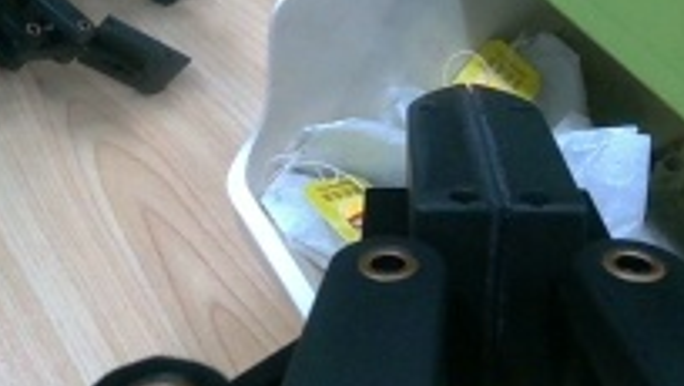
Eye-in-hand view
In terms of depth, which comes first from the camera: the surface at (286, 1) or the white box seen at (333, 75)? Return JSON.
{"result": "surface at (286, 1)"}
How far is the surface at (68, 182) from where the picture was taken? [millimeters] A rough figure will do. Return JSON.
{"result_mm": 291}
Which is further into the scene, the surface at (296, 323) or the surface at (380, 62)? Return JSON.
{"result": "surface at (296, 323)"}
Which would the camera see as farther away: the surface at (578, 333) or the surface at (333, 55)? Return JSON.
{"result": "surface at (333, 55)"}
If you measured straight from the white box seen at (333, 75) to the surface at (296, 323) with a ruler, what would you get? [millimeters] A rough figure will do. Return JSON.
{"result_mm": 91}
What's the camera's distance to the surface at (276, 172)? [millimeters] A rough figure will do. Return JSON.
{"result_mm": 223}
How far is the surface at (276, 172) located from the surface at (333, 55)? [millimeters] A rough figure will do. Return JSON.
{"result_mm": 40}
